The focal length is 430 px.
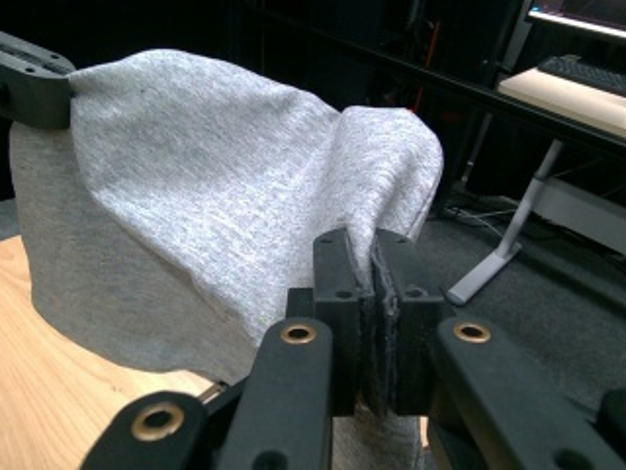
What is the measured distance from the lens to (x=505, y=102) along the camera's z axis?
0.92 metres

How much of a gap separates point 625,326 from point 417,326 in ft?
5.78

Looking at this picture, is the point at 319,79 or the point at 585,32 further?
the point at 319,79

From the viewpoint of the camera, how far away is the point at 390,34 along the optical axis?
175.6 cm

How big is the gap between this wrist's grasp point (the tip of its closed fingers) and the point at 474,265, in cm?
161.3

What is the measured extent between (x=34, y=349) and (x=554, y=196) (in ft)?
4.96

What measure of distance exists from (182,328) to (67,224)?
0.07 m

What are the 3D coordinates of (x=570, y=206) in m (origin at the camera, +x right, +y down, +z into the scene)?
(0.872, -0.096, 1.411)

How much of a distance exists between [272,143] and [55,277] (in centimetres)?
12.1

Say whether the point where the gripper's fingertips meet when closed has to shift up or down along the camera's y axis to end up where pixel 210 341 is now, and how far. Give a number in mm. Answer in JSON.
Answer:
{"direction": "down", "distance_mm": 38}

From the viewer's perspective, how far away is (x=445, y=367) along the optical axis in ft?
0.21

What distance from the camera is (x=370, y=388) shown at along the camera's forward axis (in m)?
0.09

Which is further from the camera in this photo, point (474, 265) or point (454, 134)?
point (454, 134)

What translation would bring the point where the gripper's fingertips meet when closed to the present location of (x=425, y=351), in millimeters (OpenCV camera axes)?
(9, 15, -36)

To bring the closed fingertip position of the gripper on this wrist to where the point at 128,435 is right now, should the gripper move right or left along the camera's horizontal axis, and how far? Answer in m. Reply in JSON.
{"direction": "left", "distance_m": 0.034}

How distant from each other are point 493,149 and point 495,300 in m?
0.75

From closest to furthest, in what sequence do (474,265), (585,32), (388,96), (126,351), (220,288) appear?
(220,288) → (126,351) → (585,32) → (474,265) → (388,96)

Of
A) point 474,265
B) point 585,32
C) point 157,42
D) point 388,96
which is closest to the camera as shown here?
point 585,32

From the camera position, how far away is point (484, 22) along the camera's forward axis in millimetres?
1355

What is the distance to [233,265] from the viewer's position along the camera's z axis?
0.16 meters

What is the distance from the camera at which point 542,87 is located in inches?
40.63

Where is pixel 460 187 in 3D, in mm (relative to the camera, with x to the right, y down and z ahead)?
(708, -229, 2018)

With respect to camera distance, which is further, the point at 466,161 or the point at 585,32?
the point at 466,161

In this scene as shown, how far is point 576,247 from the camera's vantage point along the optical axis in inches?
69.90

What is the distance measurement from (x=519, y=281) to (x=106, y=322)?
162.2 cm

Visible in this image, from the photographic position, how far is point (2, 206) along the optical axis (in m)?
1.47

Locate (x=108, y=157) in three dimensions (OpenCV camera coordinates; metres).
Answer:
(-0.080, -0.030, 0.169)
